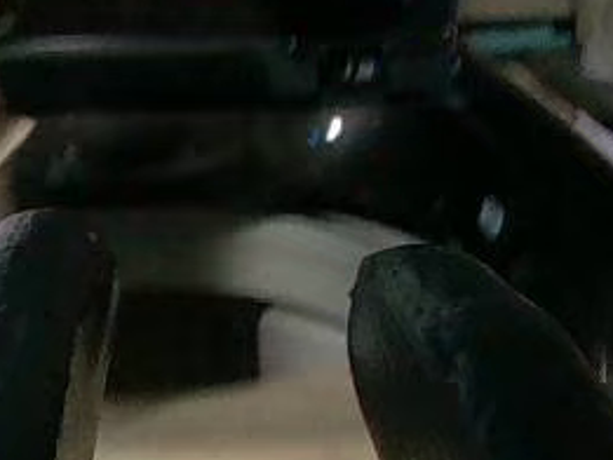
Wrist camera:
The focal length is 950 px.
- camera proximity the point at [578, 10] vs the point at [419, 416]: The point at [419, 416].
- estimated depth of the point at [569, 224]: 45 cm.
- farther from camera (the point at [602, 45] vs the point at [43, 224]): The point at [602, 45].
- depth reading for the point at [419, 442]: 8 cm.
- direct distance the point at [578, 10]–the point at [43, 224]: 151 cm.
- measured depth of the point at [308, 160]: 64 cm.
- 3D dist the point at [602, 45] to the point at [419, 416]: 93 cm.
